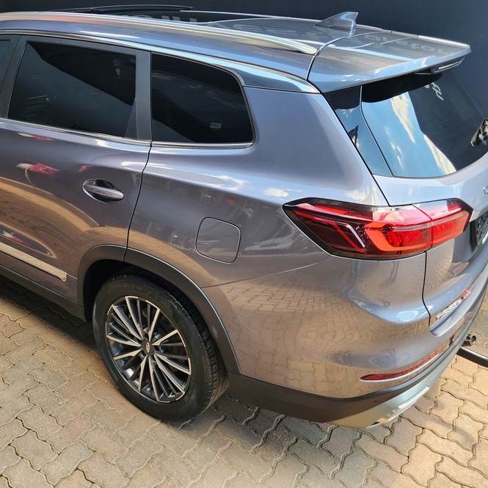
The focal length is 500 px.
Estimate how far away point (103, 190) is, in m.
1.993
